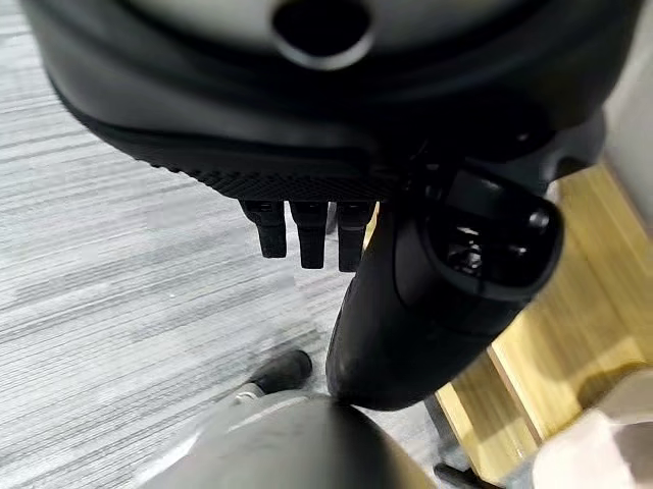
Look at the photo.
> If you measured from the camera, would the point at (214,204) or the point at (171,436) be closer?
the point at (171,436)
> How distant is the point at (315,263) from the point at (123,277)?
20.6 inches
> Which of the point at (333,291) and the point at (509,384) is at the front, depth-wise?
the point at (509,384)
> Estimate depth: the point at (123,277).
21.7 inches
